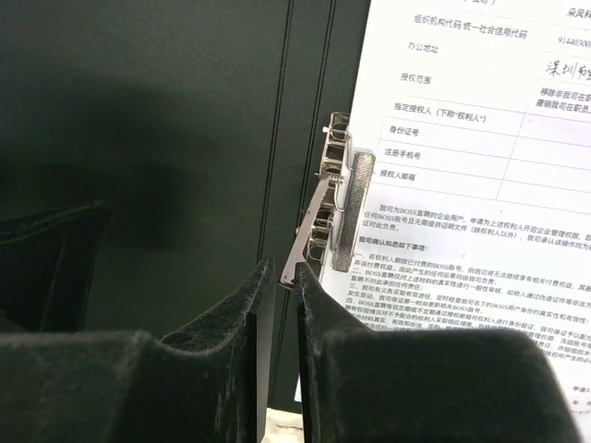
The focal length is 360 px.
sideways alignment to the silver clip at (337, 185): right 0.027m
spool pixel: not found
